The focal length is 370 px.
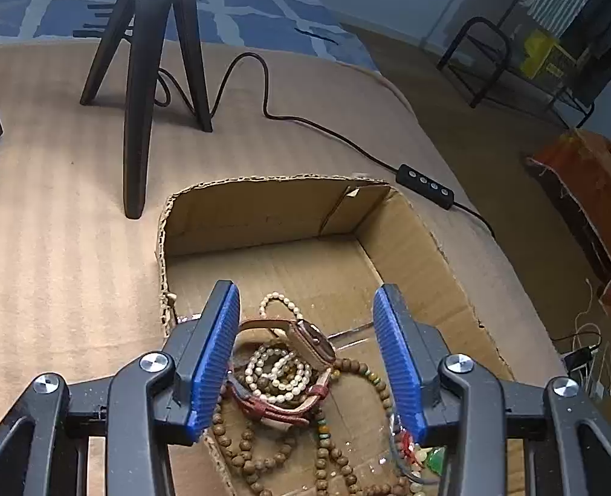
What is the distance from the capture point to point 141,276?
21.5cm

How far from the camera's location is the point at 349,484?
0.181 m

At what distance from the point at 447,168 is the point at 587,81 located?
2179mm

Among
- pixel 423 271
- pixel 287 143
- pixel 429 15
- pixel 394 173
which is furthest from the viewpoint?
pixel 429 15

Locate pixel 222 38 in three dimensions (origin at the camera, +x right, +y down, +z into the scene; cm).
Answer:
(-11.2, -27.4, 42.7)

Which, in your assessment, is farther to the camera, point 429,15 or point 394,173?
point 429,15

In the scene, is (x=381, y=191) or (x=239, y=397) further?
(x=381, y=191)

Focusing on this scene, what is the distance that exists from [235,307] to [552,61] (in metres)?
2.205

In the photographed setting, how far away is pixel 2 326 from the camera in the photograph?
0.157 metres

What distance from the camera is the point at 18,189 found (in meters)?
0.202

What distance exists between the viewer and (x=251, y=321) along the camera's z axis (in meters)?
0.196

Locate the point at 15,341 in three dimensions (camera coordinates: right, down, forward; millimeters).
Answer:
(-160, 59, 157)

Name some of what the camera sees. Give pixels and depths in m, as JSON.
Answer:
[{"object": "open cardboard box", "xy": [429, 240], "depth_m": 0.243}, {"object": "black tripod", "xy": [153, 56], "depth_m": 0.186}, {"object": "red-strapped watch", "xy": [303, 342], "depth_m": 0.195}]

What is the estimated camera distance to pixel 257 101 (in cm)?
35.9

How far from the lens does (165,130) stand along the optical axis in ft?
0.951

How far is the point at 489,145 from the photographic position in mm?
1363

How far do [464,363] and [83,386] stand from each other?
0.091 meters

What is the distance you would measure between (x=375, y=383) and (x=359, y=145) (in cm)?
25.1
